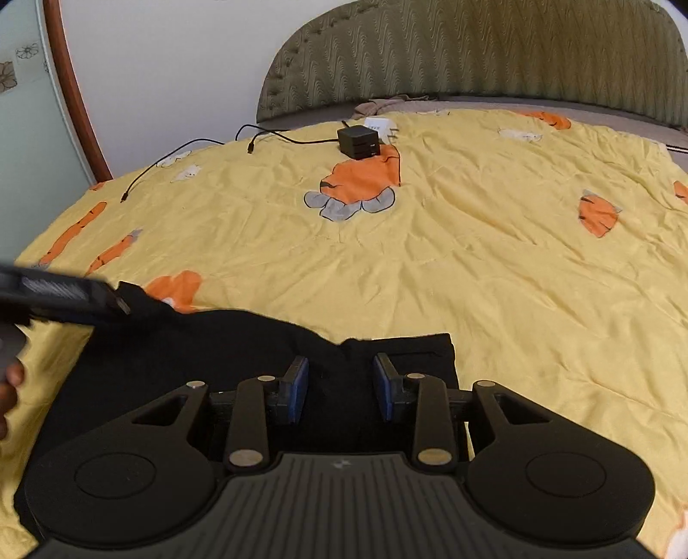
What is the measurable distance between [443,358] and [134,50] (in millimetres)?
1326

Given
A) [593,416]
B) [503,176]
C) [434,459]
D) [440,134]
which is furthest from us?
[440,134]

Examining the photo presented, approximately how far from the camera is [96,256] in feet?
1.211

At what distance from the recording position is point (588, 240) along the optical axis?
0.221 meters

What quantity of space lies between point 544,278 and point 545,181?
0.175 metres

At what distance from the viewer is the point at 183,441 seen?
0.057 m

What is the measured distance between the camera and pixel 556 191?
0.927 ft

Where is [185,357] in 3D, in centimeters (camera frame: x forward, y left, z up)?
(16.0, 8.6, -3.8)

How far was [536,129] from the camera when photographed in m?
0.437

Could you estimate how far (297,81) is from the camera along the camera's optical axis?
829mm

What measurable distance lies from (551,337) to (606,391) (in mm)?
50

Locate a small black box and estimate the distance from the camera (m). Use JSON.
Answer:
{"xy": [359, 142], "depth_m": 0.421}

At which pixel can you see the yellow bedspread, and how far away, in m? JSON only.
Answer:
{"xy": [473, 267], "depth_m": 0.221}

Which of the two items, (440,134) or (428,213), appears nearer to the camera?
(428,213)

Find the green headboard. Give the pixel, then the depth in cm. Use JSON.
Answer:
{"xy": [473, 56], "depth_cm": 72.8}

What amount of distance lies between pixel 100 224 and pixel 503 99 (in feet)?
3.691

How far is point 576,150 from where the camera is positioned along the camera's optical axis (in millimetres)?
360

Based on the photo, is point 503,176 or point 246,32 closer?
point 503,176

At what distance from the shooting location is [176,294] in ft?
0.852

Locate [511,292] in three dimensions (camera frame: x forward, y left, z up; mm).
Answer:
(197, -114, -3)
